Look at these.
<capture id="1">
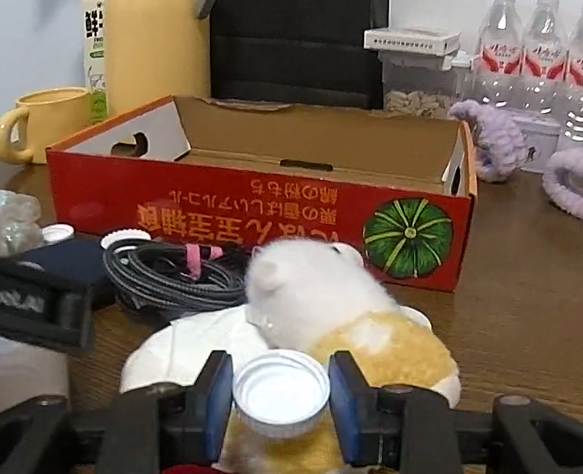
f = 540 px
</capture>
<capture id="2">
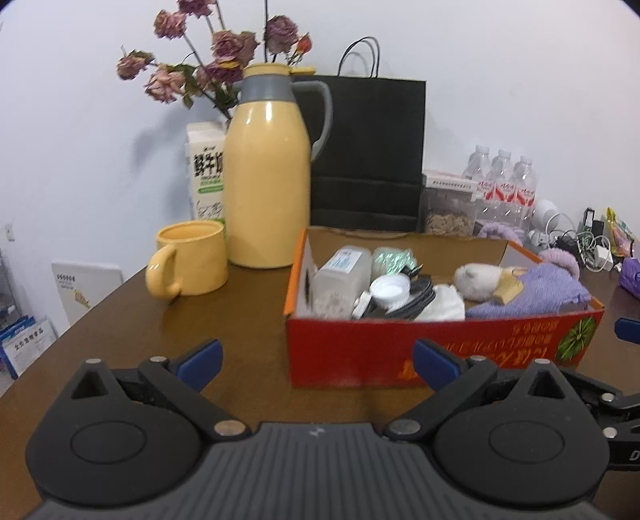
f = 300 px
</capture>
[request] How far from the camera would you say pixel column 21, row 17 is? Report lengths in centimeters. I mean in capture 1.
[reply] The depth is 96.5 cm.
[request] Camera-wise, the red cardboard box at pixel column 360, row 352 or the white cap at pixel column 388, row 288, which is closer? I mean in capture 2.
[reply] The red cardboard box, it seems.
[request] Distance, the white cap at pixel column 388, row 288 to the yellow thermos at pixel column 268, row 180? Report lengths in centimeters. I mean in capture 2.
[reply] That's roughly 22.9 cm.
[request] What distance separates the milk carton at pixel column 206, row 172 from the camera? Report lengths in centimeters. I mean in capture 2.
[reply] About 49.1 cm from the camera.
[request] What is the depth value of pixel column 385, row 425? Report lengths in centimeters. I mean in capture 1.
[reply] About 9.5 cm from the camera.
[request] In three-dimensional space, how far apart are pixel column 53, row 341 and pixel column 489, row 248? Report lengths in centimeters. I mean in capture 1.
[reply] approx 36.4 cm
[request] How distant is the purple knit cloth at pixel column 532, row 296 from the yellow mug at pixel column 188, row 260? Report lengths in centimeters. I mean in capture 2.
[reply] The distance is about 38.4 cm.
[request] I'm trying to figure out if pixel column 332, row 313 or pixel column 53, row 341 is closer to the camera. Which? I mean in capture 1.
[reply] It's pixel column 53, row 341.
